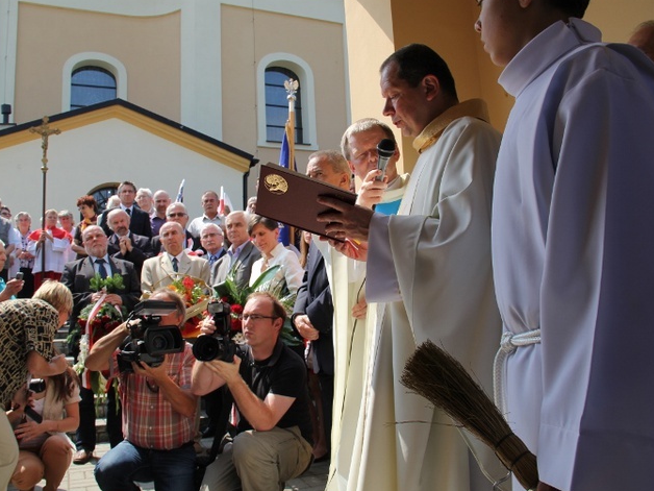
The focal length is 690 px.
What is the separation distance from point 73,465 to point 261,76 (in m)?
17.5

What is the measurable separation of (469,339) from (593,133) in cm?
109

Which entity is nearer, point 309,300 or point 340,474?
point 340,474

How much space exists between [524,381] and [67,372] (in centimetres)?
430

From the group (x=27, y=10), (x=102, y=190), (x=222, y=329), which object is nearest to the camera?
(x=222, y=329)

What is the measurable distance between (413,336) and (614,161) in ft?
4.13

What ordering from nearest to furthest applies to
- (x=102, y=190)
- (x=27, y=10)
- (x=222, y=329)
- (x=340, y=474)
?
(x=340, y=474)
(x=222, y=329)
(x=102, y=190)
(x=27, y=10)

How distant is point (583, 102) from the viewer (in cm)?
141

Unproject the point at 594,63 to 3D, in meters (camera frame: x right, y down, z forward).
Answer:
(0.57, -0.39, 1.48)

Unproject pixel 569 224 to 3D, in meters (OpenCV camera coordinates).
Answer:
(0.47, -0.04, 1.36)

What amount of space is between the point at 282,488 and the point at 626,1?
366 centimetres

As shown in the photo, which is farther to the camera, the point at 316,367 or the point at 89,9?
the point at 89,9

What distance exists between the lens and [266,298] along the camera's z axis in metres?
4.48

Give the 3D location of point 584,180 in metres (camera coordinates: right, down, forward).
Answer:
(0.50, -0.13, 1.37)

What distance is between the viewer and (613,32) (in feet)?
14.4

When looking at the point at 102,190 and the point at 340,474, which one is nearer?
the point at 340,474

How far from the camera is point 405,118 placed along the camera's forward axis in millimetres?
2896

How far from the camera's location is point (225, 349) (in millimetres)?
3880

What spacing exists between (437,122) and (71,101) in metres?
20.3

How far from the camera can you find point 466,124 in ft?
8.67

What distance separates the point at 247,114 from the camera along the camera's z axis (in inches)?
848

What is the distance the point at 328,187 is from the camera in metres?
2.25

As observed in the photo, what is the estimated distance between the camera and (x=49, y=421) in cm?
492
